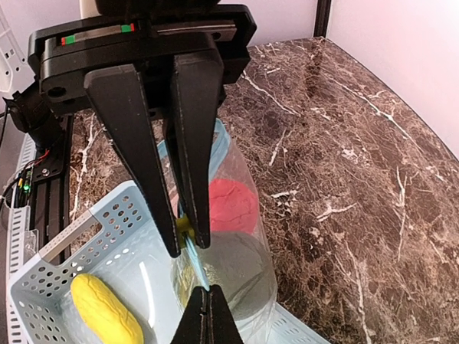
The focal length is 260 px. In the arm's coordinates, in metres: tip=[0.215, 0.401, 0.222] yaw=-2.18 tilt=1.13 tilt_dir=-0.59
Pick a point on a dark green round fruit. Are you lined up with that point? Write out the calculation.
Dark green round fruit: at (238, 271)
Spot straight below the gripper: (219, 326)
Offset right in the image ≈ 0.015 m
Offset up in the image ≈ 0.019 m
Image right, in the arm's axes = (cos(yaw), sin(yaw)) = (cos(-2.18), sin(-2.18)) = (-0.572, -0.820)
Image up, in the arm's axes = (-sin(yaw), cos(yaw)) = (0.820, -0.572)
Move = offset right × image right + offset up × image up = 0.015 × (-0.572, -0.820) + 0.019 × (0.820, -0.572) = (0.007, -0.023) m
Goal = tip + move = (0.215, 0.401) + (0.007, -0.023) = (0.222, 0.378) m
Length of the move = √(0.007² + (-0.023)²) = 0.024 m
Lined up (within 0.02 m)? 0.024 ≥ 0.02, so no
